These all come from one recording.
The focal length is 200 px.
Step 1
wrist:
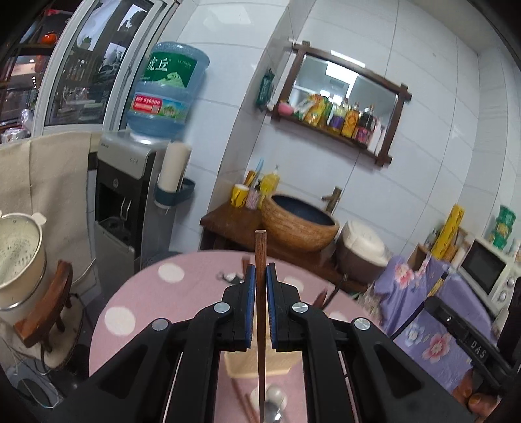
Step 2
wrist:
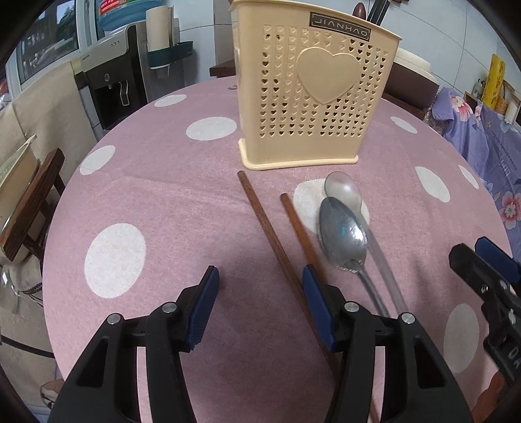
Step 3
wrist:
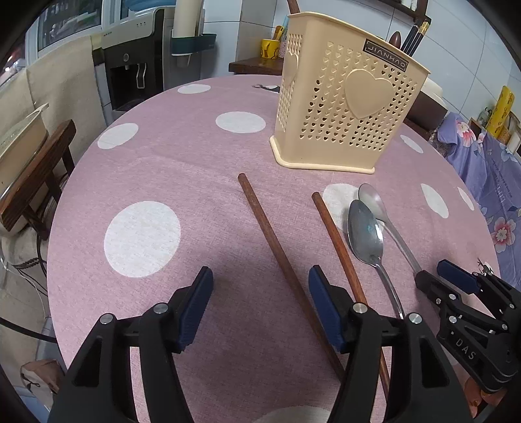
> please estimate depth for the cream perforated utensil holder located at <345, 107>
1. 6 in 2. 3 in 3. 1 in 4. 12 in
1
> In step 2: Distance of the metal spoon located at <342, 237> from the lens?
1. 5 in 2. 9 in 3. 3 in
1
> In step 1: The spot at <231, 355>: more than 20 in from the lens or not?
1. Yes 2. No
2
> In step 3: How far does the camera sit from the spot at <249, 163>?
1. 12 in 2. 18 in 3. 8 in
3
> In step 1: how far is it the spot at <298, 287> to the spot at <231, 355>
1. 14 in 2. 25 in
1
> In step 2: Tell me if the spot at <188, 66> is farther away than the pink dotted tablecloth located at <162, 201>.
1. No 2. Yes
2
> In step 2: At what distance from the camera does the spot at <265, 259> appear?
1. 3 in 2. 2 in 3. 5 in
3
